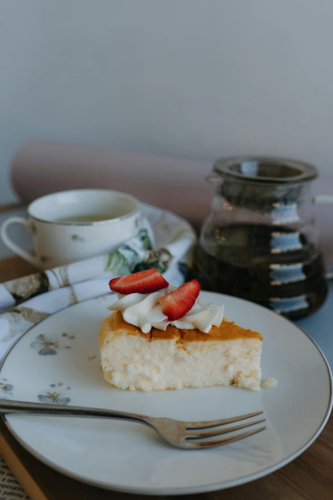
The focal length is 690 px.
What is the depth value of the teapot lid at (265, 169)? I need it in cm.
53.5
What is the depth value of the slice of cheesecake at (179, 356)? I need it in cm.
42.4
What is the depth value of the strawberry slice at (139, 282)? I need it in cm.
44.3
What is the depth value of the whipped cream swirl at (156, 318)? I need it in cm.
42.3
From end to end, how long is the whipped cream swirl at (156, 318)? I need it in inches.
2.8
